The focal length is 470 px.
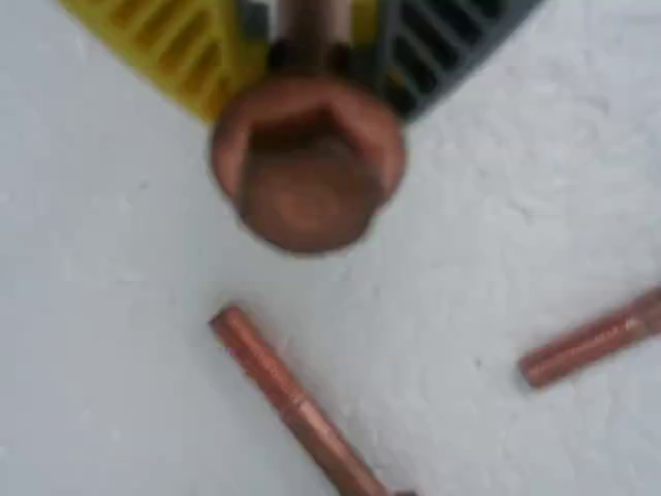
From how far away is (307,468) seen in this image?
200 mm

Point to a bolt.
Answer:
[306,172]
